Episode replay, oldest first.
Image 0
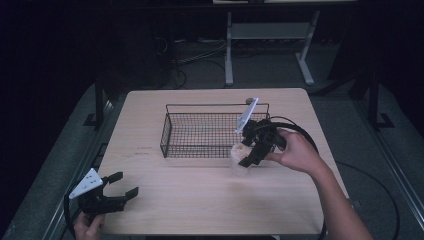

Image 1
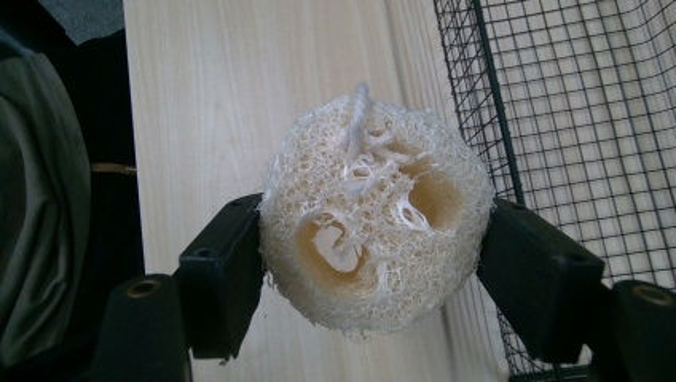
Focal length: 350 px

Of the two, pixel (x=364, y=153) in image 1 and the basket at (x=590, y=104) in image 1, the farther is the basket at (x=590, y=104) in image 1.
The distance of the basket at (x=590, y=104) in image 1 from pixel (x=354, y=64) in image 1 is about 0.172 meters.
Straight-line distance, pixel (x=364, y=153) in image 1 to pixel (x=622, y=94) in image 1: 0.269 meters.
